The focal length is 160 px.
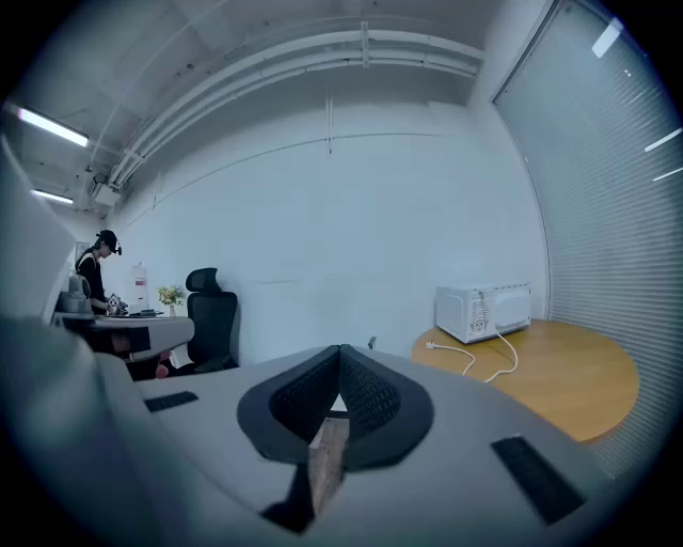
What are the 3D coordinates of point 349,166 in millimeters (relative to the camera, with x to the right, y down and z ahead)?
(48, -736, 1020)

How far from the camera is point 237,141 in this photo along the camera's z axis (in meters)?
1.127

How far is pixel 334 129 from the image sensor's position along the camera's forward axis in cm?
104.5

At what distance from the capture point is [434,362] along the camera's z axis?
504mm

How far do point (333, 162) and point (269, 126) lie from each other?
0.804 meters

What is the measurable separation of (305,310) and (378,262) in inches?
21.66

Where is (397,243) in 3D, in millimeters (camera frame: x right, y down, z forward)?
(344, -174, 976)

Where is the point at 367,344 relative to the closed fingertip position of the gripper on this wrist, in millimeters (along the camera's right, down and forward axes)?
(166, 417, 862)

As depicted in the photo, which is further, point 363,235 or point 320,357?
point 363,235

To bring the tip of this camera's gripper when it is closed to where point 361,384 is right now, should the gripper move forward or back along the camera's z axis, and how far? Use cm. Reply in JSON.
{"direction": "back", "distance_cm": 2.7}

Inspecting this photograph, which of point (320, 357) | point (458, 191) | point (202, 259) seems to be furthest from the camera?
point (202, 259)

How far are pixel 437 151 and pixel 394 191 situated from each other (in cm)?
55.3

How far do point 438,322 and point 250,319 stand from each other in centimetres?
122.8

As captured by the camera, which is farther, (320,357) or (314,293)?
(314,293)

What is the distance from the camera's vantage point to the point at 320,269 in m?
1.005

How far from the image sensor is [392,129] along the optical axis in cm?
100.8

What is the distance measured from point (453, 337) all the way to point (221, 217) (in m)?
1.754

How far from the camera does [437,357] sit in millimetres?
538

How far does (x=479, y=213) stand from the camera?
0.934 meters

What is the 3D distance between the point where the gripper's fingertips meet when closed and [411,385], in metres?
0.060

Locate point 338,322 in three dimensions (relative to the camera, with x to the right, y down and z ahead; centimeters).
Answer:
(-2.4, 32.3, 98.6)

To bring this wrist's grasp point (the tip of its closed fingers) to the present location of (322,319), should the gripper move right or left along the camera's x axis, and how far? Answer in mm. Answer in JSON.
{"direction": "left", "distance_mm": 119}

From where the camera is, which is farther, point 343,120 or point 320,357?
point 343,120

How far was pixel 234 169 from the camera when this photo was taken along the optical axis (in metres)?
1.106

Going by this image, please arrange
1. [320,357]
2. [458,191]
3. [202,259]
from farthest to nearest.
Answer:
[202,259] > [458,191] > [320,357]

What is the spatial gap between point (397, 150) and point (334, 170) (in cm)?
50.0

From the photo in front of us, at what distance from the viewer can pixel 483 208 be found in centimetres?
93.1
